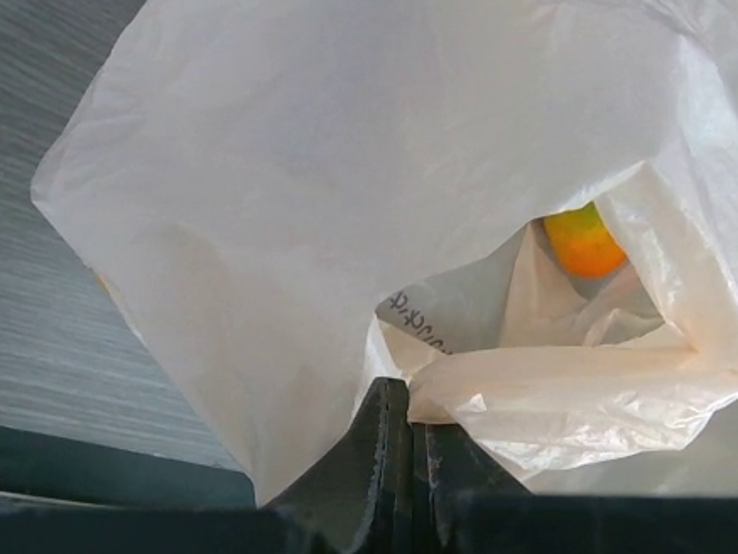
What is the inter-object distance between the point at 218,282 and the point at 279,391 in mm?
33

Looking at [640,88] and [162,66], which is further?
[162,66]

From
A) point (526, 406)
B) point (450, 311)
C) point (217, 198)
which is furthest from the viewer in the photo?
point (450, 311)

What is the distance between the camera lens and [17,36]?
26.2 centimetres

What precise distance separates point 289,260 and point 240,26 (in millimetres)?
72

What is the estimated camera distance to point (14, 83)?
0.266 metres

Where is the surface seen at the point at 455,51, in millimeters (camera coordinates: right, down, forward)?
(23, -59, 175)

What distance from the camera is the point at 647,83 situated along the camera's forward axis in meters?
0.160

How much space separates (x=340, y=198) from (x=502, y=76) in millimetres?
52

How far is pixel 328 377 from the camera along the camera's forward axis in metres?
0.157

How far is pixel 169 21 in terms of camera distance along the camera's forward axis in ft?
0.643

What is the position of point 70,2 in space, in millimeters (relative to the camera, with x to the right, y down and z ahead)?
(-114, -105, 267)

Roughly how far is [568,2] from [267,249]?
10.0cm

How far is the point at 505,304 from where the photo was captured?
36.8cm

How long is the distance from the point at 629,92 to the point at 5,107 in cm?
22.9

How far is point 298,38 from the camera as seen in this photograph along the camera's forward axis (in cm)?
18.7

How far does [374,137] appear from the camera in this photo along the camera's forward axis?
176mm

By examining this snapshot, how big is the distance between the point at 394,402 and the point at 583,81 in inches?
3.76

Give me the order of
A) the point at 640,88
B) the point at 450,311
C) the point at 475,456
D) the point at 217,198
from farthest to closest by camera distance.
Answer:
the point at 450,311
the point at 217,198
the point at 640,88
the point at 475,456

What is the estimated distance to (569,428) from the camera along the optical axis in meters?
0.140

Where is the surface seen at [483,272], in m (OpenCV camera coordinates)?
(0.064, -0.002, 0.366)

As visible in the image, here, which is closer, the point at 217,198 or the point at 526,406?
the point at 526,406
